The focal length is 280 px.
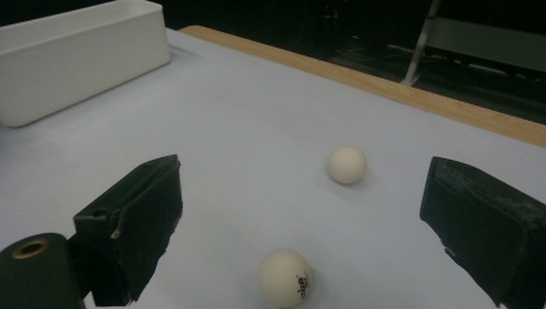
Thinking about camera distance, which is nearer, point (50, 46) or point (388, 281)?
point (388, 281)

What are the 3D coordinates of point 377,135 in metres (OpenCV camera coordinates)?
(0.136, -0.024, 0.362)

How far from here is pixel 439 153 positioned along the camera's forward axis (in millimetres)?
337

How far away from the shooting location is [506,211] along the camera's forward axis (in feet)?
0.203

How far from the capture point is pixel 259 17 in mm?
1610

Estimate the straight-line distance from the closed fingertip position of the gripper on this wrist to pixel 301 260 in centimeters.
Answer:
11.4

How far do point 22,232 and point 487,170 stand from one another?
48.0cm

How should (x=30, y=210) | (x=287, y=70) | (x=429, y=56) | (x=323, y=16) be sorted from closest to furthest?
(x=30, y=210), (x=287, y=70), (x=323, y=16), (x=429, y=56)

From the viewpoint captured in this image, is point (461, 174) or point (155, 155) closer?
point (461, 174)

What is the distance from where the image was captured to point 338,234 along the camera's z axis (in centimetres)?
25.6

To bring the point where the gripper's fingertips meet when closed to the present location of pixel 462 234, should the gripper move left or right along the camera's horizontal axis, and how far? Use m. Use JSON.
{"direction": "right", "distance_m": 0.041}

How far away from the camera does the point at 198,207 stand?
278 mm

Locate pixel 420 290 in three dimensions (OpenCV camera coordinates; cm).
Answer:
(11.7, 10.8, 22.0)

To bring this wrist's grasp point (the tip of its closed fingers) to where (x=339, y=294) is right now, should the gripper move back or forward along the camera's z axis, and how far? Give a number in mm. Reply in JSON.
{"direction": "forward", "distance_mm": 106}

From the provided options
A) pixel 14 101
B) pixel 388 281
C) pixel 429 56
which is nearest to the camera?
pixel 388 281

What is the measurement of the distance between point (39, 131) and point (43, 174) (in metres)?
0.092

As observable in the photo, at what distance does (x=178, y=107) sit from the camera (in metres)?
0.410

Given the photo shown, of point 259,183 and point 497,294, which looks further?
point 259,183

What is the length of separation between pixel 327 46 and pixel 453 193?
83.73 inches

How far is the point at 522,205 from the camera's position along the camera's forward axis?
62mm

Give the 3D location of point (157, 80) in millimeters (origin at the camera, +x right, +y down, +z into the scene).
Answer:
(-193, -124, 469)

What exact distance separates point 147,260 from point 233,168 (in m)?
0.249

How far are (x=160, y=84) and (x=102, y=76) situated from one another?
0.271ft

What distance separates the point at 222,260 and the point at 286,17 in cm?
173.9

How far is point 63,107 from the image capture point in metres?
0.398

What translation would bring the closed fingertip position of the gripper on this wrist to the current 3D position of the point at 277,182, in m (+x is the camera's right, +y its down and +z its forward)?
(-0.004, 0.024, 0.191)

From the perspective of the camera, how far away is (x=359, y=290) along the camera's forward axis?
8.68 inches
